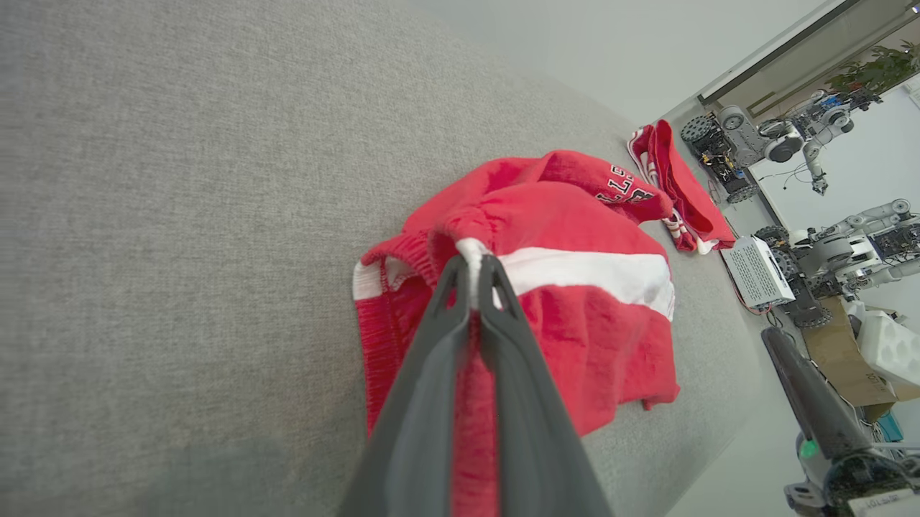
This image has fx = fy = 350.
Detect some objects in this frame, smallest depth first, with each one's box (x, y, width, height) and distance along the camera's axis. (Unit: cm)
- folded red cloth: [627, 120, 108, 133]; 43.1 cm
- white metal box: [722, 237, 72, 72]; 155.4 cm
- wheeled mobile robot: [681, 89, 200, 114]; 230.3 cm

